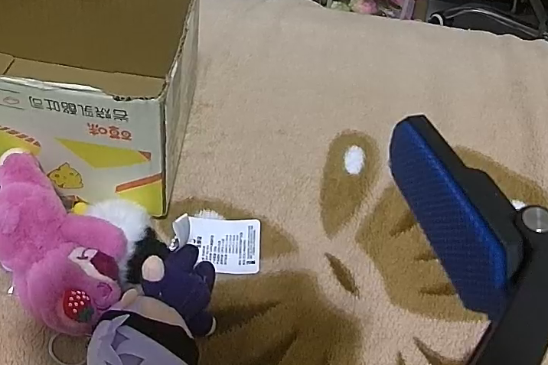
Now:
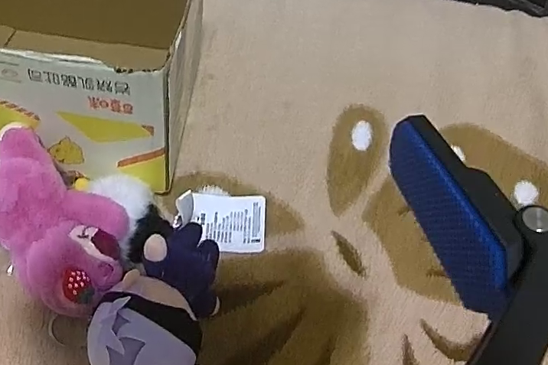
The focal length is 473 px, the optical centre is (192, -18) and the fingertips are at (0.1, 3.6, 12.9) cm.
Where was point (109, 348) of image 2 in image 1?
[108, 364]
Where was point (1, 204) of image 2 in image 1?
[3, 226]
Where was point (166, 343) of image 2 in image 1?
[164, 360]
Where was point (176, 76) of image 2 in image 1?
[172, 103]
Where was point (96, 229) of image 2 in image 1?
[95, 251]
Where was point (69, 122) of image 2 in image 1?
[68, 149]
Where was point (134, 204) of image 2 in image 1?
[132, 227]
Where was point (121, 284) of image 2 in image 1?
[120, 303]
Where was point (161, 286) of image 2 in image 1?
[159, 305]
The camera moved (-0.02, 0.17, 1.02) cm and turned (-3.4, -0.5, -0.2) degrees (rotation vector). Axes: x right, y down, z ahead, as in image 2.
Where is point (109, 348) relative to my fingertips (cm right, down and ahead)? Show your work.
Same point in image 1: (108, 364)
Lens distortion: too large to triangulate
Depth ~ 15.4 cm
Right of the camera ~ -3.5 cm
Down from the camera ~ 15.6 cm
Offset = (right, down, depth) - fingertips = (-3.5, 15.6, 15.4) - (0.1, 3.6, 12.9) = (-3.6, 12.0, 2.5) cm
Between the fingers? no
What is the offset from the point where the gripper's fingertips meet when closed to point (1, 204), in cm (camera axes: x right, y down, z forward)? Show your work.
Same point in image 1: (3, 226)
Lens distortion: too large to triangulate
Depth ~ 21.2 cm
Right of the camera ~ -9.9 cm
Down from the camera ~ 11.6 cm
Offset = (right, down, depth) - fingertips = (-9.9, 11.6, 21.2) - (0.1, 3.6, 12.9) = (-10.0, 8.0, 8.3) cm
Between the fingers? no
